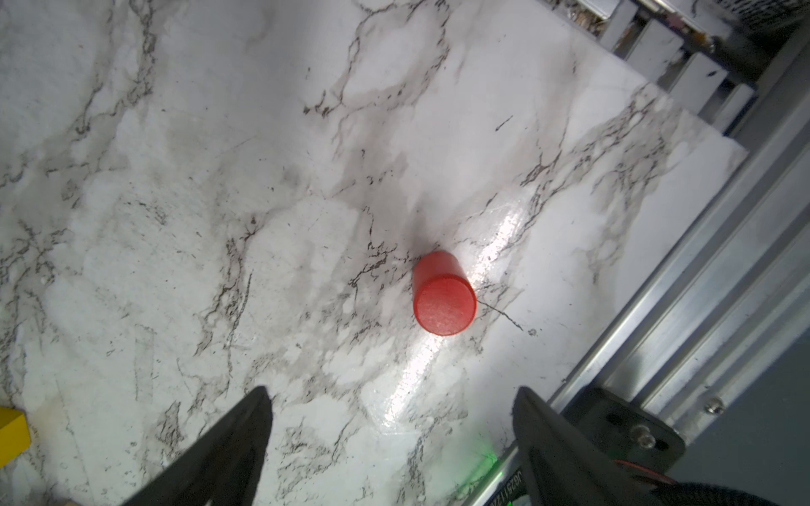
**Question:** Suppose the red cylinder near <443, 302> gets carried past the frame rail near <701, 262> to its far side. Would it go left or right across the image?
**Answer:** Right

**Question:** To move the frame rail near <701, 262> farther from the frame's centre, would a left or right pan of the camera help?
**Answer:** Left

